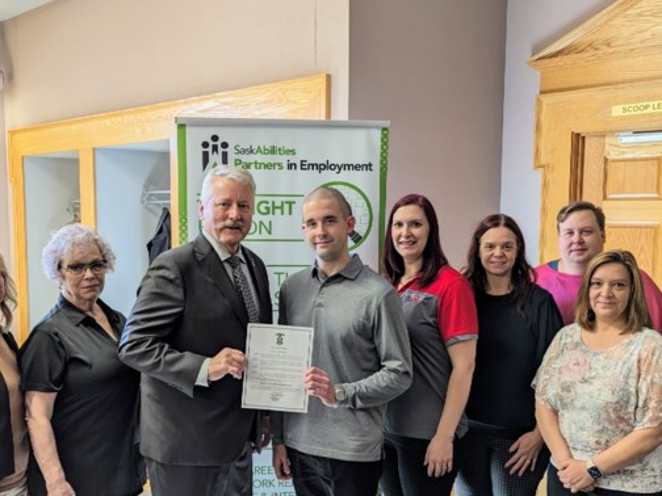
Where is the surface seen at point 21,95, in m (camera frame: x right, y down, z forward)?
(-2.29, -1.13, 5.67)

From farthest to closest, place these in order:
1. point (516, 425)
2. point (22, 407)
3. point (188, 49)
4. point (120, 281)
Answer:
1. point (120, 281)
2. point (188, 49)
3. point (516, 425)
4. point (22, 407)

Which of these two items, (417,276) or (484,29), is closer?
(417,276)

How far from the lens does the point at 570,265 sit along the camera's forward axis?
300 cm

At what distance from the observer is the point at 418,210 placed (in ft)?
8.76

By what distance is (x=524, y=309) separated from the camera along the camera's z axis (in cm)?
275

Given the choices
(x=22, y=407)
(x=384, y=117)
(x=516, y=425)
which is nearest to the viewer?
(x=22, y=407)

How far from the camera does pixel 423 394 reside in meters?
2.67

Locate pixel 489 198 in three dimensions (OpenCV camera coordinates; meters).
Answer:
(0.89, -0.27, 4.33)

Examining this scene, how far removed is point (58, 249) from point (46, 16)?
11.7 feet

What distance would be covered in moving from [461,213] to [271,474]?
5.85ft

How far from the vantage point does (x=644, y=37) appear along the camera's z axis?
3.79 metres

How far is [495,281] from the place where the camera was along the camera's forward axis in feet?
9.22

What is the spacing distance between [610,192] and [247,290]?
2291 millimetres

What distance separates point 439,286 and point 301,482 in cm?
83

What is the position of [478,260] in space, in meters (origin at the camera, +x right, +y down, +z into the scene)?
(0.54, 0.05, 2.81)

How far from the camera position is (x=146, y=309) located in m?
2.35

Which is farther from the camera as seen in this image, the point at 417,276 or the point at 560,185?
the point at 560,185

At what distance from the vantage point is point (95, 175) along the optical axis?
5.12 metres

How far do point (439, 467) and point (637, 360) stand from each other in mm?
755

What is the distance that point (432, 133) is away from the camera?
13.1 feet

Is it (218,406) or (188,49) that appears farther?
(188,49)

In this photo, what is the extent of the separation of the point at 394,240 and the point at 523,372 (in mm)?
669
